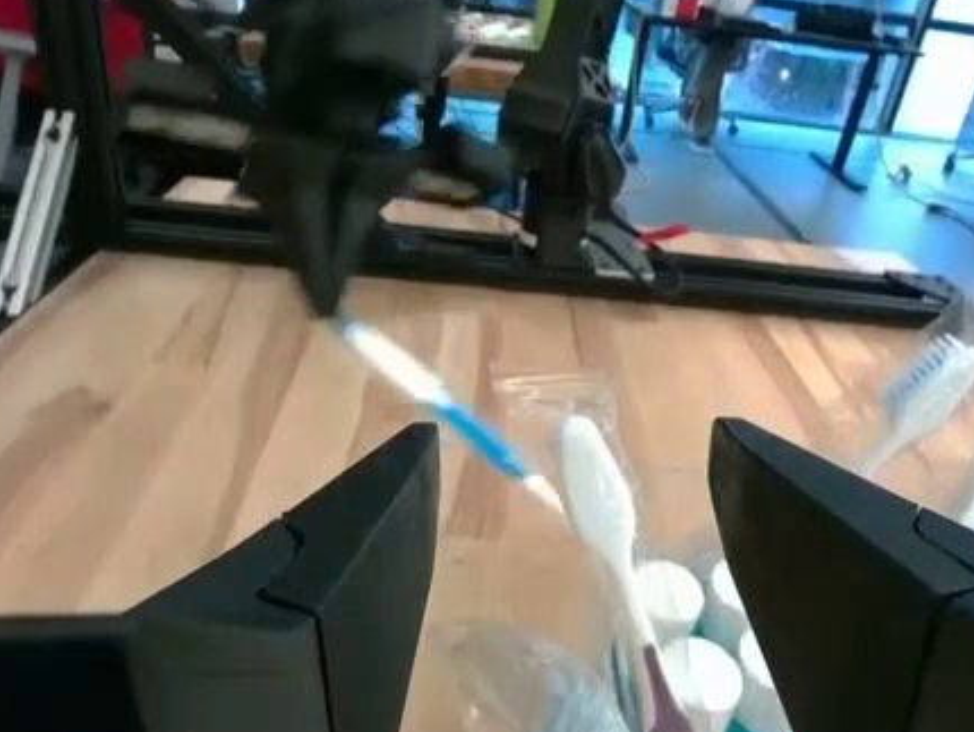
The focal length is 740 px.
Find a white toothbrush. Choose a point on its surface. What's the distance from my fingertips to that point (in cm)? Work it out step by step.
Where the fingertips would meet: pixel (591, 458), depth ≈ 10.9 cm
White toothbrush: pixel (923, 397), depth ≈ 20.7 cm
Forward = object depth - fingertip depth = 20.7 - 10.9 = 9.8 cm
Right of the fingertips ≈ 10.3 cm
Down from the fingertips ≈ 0.0 cm
Distance = sqrt(forward^2 + right^2 + down^2) = sqrt(9.8^2 + 10.3^2 + 0.0^2) = 14.2 cm
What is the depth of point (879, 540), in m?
0.068
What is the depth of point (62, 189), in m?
0.519
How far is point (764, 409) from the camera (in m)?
0.495
